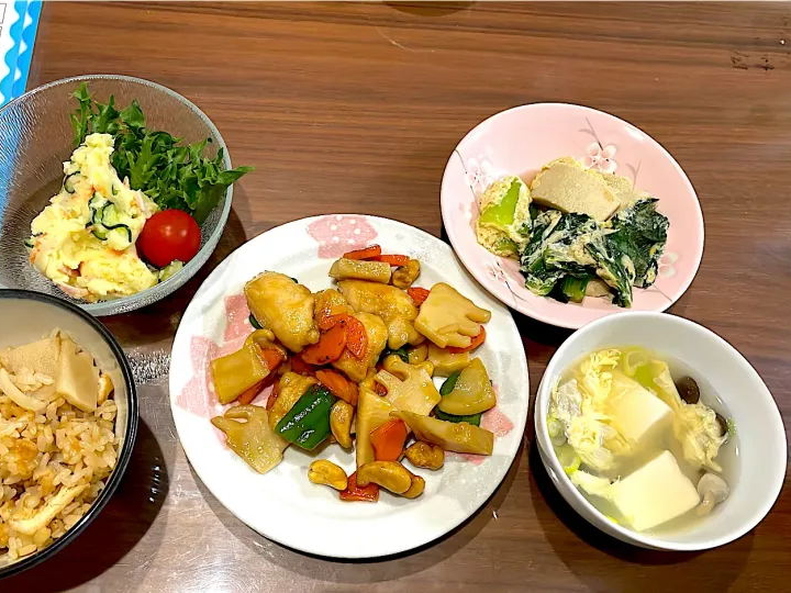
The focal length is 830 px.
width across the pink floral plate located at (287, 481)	18.8 cm
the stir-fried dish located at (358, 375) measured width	14.8 cm
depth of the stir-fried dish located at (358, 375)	45.1 cm
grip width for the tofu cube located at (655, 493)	3.9 cm
